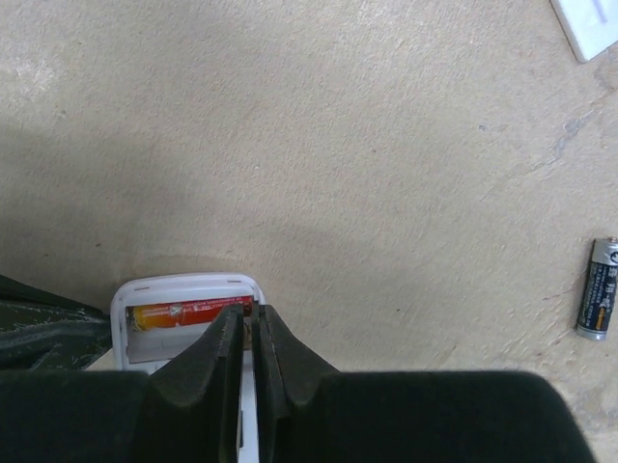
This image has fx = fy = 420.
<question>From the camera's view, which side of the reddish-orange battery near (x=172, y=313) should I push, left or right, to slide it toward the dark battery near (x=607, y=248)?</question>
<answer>left</answer>
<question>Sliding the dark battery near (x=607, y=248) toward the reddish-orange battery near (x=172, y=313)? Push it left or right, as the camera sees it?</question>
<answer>left</answer>
